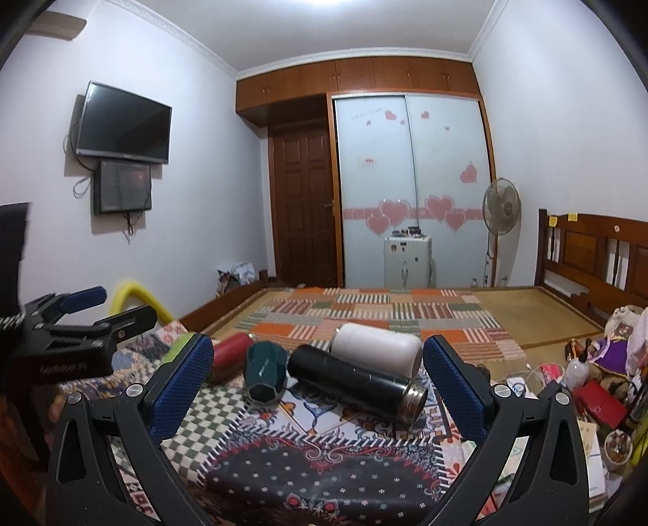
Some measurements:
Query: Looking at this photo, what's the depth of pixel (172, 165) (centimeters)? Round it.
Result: Somewhere near 147cm.
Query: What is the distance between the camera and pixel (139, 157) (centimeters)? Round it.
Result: The depth is 109cm.
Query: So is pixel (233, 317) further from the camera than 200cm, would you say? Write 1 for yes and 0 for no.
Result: 0
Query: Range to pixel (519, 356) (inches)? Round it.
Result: The camera is 23in from pixel (519, 356).
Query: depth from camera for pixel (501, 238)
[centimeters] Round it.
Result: That's 174cm.
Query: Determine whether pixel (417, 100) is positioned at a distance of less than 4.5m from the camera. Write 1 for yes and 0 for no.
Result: 1
